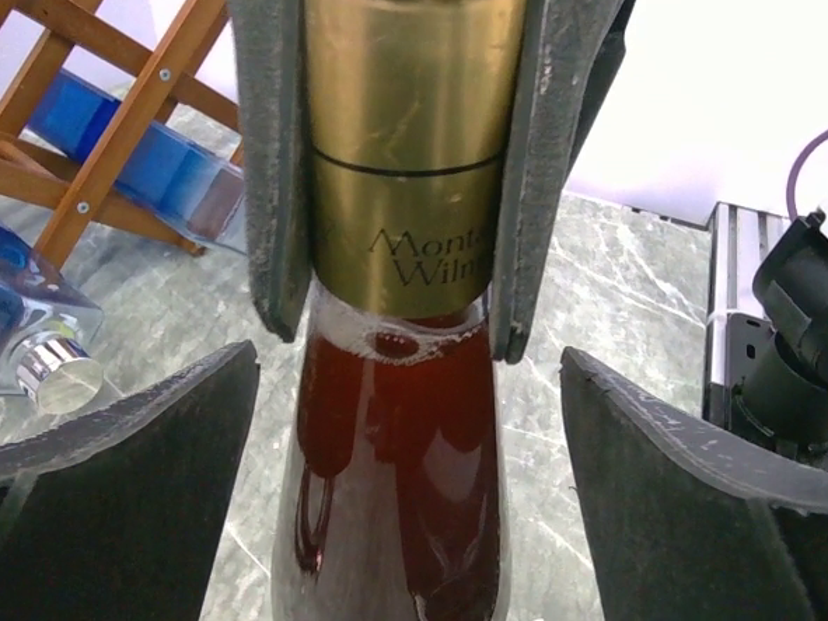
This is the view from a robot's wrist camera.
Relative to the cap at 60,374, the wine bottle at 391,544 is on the right in the image.
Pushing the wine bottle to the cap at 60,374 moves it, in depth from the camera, farther
